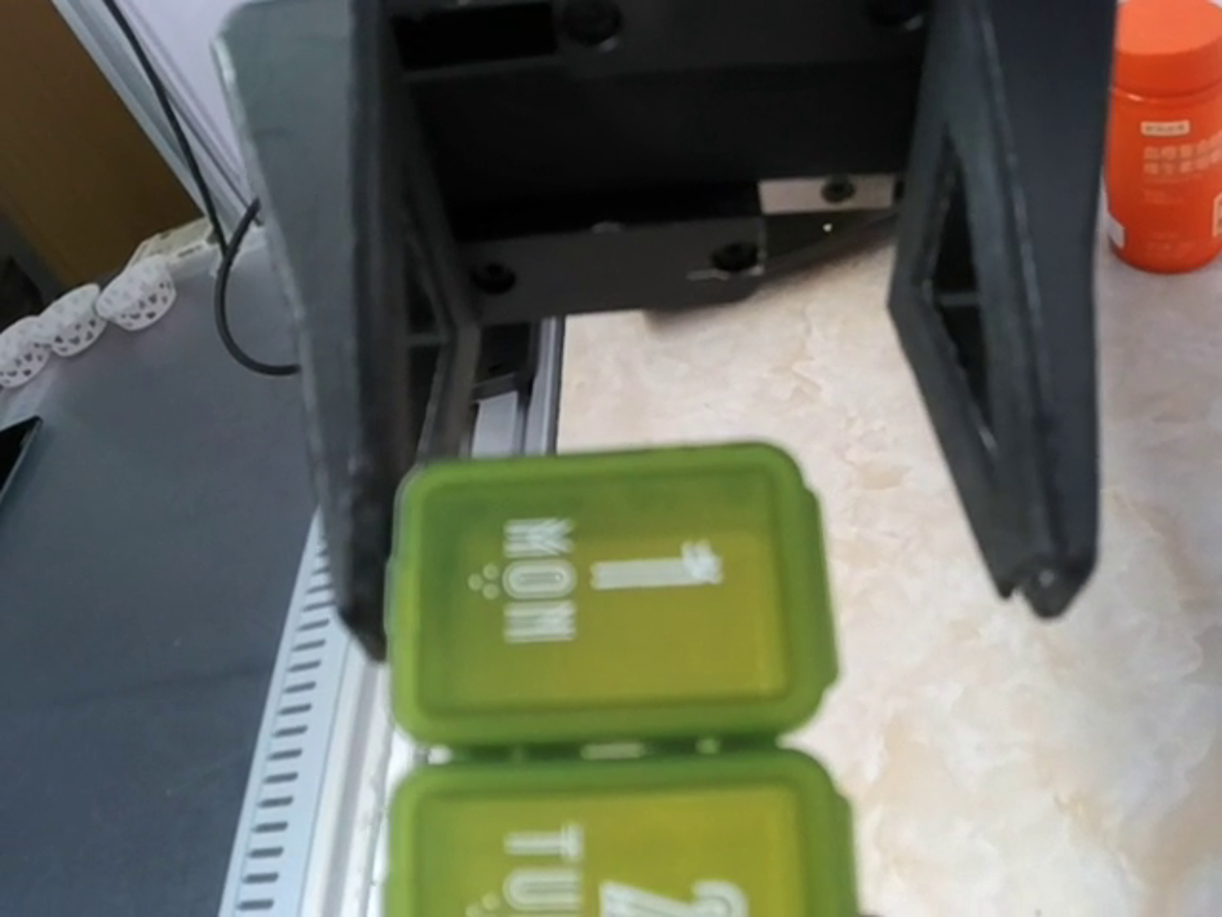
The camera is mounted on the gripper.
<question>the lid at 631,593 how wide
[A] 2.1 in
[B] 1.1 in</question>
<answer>[B] 1.1 in</answer>
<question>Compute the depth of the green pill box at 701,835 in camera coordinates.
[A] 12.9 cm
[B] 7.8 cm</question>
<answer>[B] 7.8 cm</answer>
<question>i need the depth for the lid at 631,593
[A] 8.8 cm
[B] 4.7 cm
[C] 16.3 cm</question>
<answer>[A] 8.8 cm</answer>
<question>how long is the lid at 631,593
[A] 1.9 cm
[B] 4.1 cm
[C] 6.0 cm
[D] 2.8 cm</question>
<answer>[B] 4.1 cm</answer>
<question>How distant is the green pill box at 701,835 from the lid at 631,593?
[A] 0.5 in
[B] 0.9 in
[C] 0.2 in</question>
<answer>[B] 0.9 in</answer>
